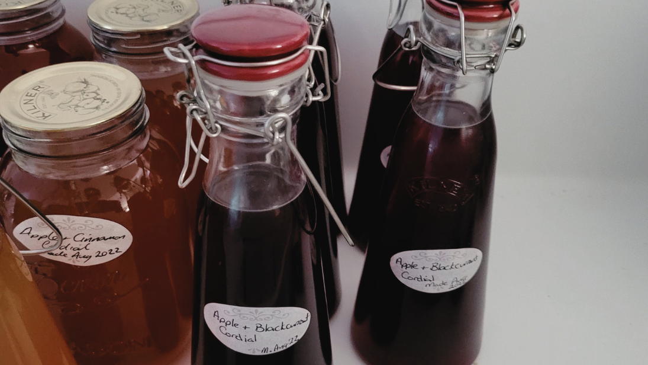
Q: Which is the more faraway one, the label on bottle @ 76,239 or the red bottle cap @ 251,39? Answer in a sentence.
A: In this photo, of the label on bottle @ 76,239 and the red bottle cap @ 251,39, the more distant one is the label on bottle.
Q: What does the red bottle cap @ 251,39 measure lengthwise? Roughly is fine. Answer in a sentence.
A: Along its longest axis, the red bottle cap @ 251,39 measures 4 centimetres.
Q: Give the true size of the label on bottle @ 76,239 along its longest axis. Roughly is fine. Answer in a sentence.
A: Judging from the image, the label on bottle @ 76,239 is about 6 centimetres long.
